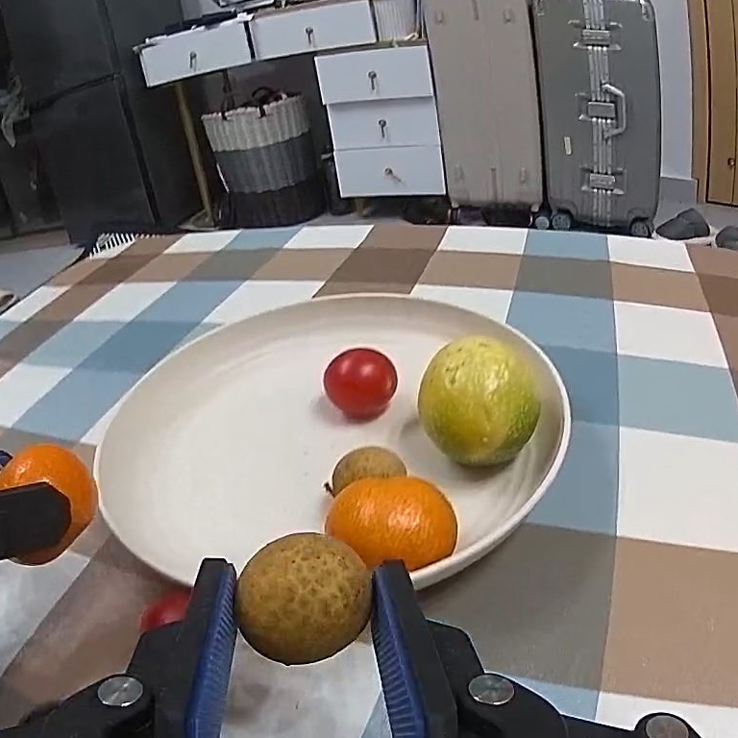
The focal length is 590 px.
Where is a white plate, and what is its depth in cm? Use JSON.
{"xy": [218, 463], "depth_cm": 26.1}
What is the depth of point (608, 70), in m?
1.27
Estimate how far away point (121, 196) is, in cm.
224.5
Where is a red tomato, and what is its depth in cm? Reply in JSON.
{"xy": [360, 381], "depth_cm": 25.2}
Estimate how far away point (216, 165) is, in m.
2.05
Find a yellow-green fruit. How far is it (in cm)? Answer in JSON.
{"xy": [479, 400], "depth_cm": 20.2}
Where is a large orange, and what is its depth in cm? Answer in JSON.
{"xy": [71, 470], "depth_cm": 17.0}
